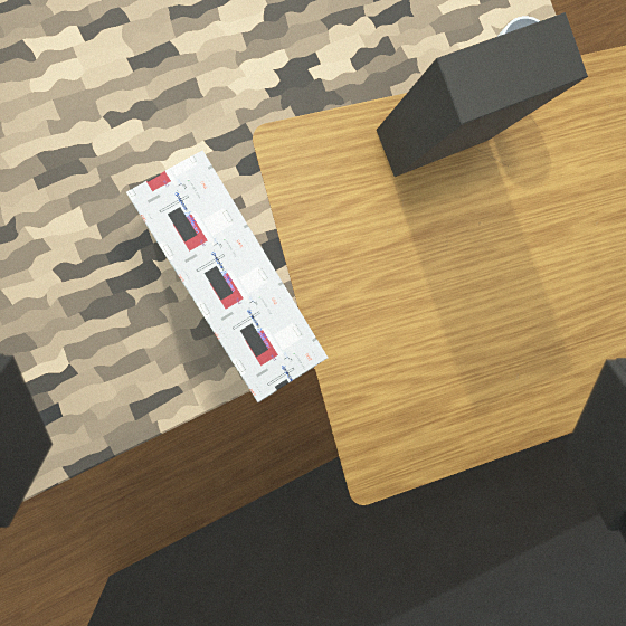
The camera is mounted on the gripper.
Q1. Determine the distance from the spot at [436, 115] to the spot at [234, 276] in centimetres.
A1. 19.8

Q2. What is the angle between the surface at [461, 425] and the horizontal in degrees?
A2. 0

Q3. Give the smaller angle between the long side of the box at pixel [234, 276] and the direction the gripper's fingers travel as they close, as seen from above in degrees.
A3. 58

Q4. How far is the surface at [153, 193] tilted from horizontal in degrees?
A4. 0

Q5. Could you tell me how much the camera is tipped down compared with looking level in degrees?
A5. 80

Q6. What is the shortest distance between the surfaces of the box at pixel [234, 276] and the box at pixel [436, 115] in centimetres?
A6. 16.2

